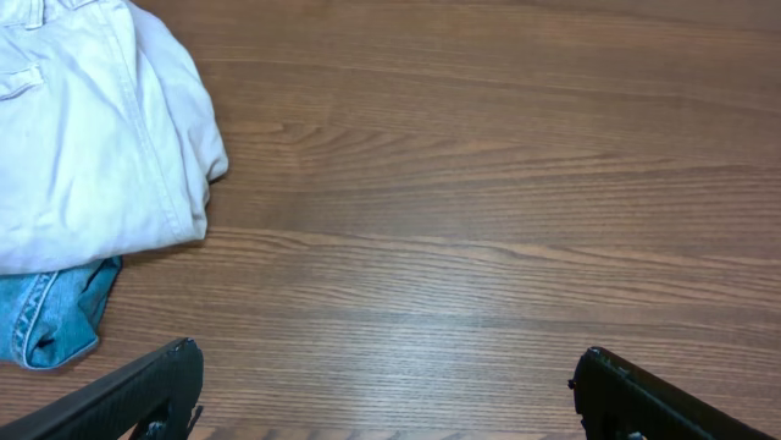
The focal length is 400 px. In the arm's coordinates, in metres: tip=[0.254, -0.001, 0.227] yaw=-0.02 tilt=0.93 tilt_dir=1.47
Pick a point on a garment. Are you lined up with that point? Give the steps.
Garment: pixel (112, 152)
Spot straight below the gripper: (352, 403)
Error right in the picture ≈ -0.196 m
Error up in the picture ≈ 0.169 m
Picture right, in the arm's axes = (cos(yaw), sin(yaw)) = (cos(-0.02), sin(-0.02)) = (1.000, -0.020)
Picture up, in the arm's axes = (-sin(yaw), cos(yaw)) = (0.020, 1.000)
Move = error right × picture right + error up × picture up = -0.196 × (1.000, -0.020) + 0.169 × (0.020, 1.000) = (-0.193, 0.173) m
Target = tip + move = (0.254, -0.001) + (-0.193, 0.173) = (0.061, 0.172) m
Distance to move = √((-0.193)² + 0.173²) = 0.259 m
Lined up (within 0.02 m)? 0.259 ≥ 0.02, so no
